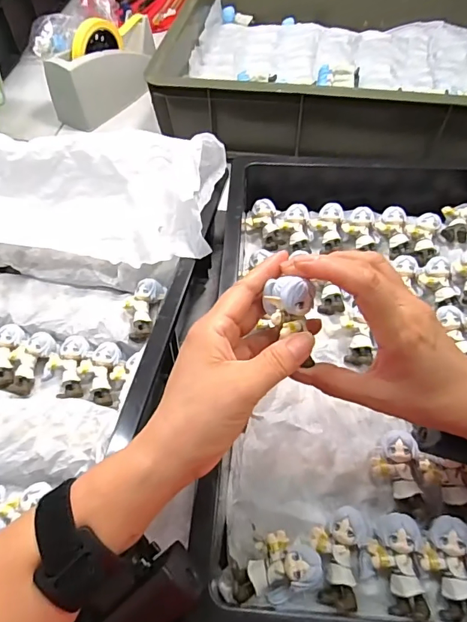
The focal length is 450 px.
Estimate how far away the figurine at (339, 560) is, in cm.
31.8
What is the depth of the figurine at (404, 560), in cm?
31.5
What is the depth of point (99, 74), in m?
0.681
